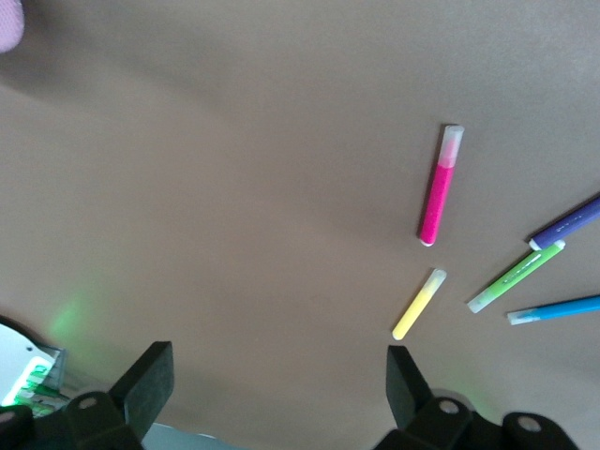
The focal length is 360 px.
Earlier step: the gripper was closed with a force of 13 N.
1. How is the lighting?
Dim and soft, with a green glow at lower left
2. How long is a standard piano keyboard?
A standard 88-key piano keyboard is about 1.2 metres long.
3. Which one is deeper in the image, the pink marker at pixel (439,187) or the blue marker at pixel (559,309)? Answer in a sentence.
The more distant is the blue marker.
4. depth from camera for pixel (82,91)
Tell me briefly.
Roughly 12.1 in.
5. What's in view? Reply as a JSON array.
["pink marker", "yellow marker", "green marker", "light blue marker", "dark blue marker", "black gripper fingers", "rounded lavender object", "white part with green light"]
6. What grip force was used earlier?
13 N
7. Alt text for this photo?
Five colourful markers lie on a plain grey-brown surface in front of a robot's black gripper.
